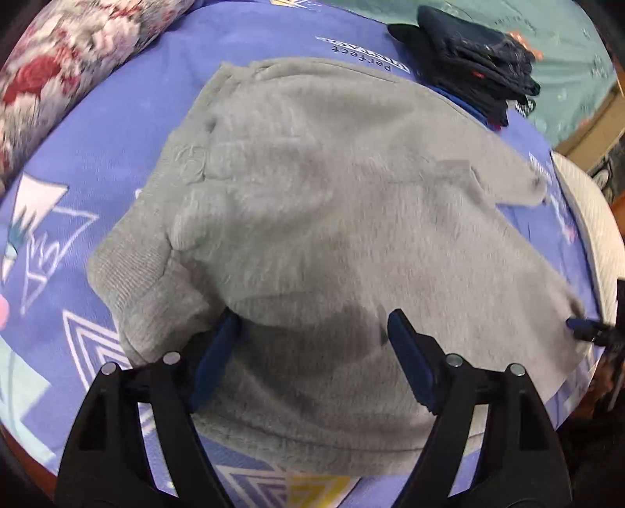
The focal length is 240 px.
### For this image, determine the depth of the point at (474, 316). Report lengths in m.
The depth is 0.156 m.

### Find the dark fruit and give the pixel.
I can't spot any dark fruit.

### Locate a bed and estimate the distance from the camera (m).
(129, 129), 0.156 m

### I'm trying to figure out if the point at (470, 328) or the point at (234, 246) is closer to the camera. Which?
The closer one is the point at (234, 246).

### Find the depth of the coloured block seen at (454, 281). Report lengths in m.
I can't spot any coloured block.

